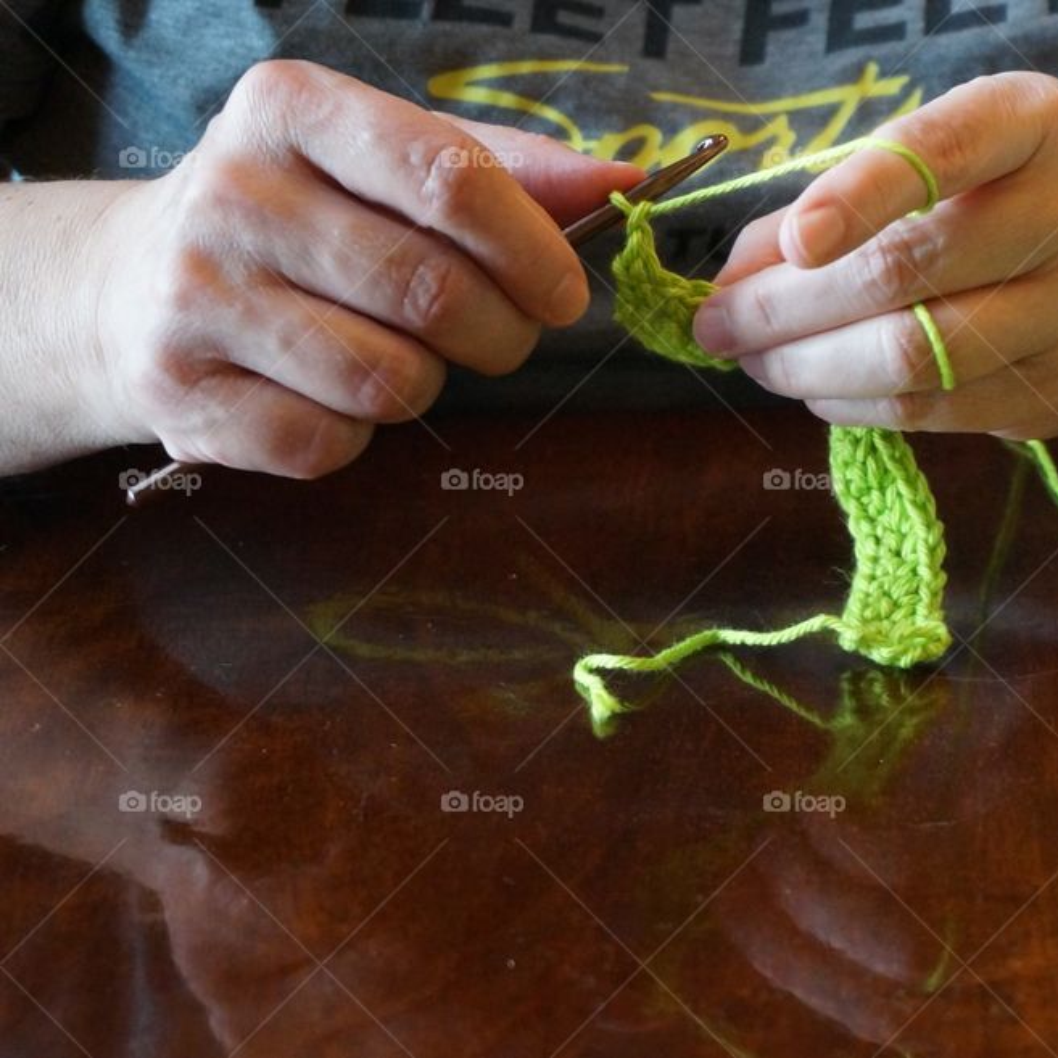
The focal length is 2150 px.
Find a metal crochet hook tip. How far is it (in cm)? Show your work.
Location: (569, 234)
Edge pixels: (129, 500), (728, 137)
Size in the image = √((728 - 129)² + (500 - 137)²) = 700 px
True size ≈ 14.5 cm
Distance = focal length × true size / size in the image = 2150 × 14.5 / 700 = 44.5 cm
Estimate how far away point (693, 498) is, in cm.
49.6
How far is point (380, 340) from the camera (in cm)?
42.6
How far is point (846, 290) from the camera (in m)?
0.419
